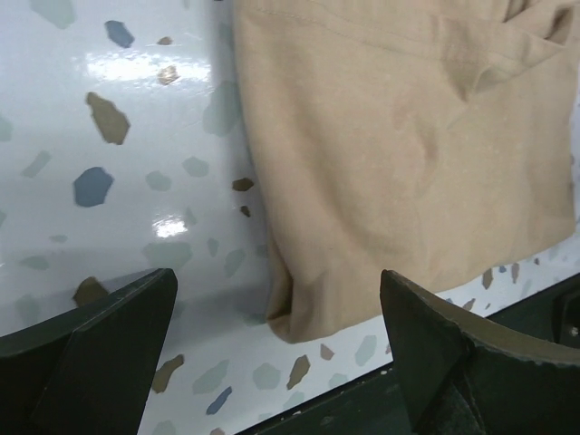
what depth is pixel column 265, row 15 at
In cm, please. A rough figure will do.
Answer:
approximately 15 cm
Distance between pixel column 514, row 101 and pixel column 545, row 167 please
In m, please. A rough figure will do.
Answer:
approximately 0.06 m
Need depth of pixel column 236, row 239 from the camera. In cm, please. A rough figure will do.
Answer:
approximately 16 cm
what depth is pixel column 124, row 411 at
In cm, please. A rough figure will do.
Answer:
approximately 10 cm
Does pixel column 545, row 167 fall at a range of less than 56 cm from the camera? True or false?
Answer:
true
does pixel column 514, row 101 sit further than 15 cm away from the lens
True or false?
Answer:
true
